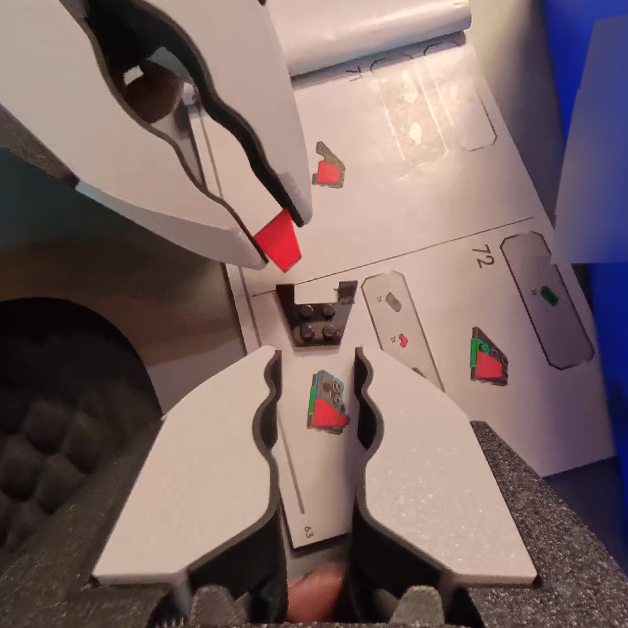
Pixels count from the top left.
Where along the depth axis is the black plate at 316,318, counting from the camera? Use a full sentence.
From the viewpoint of this photo, the black plate at 316,318 is 0.155 m away.

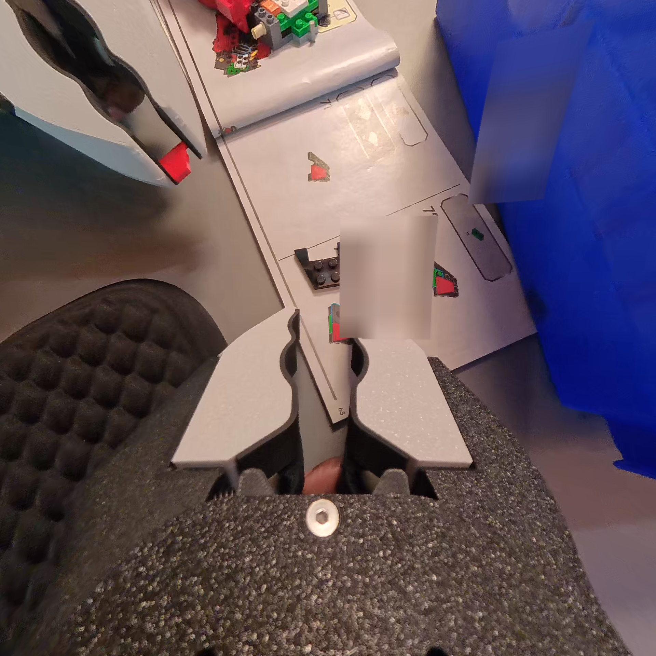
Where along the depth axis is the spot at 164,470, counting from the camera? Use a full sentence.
From the viewpoint of this photo, the spot at 164,470 is 0.061 m away.

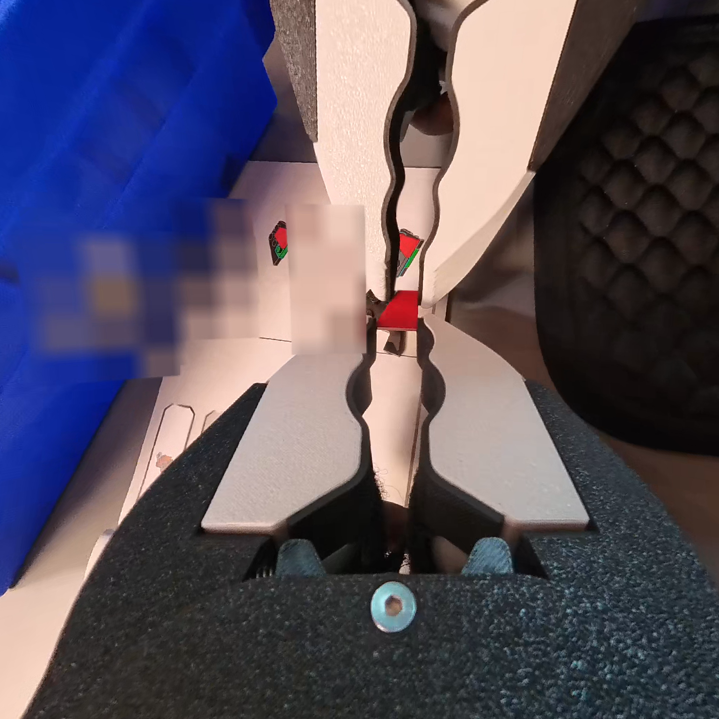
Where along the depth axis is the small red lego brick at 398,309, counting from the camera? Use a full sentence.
From the viewpoint of this photo, the small red lego brick at 398,309 is 0.137 m away.

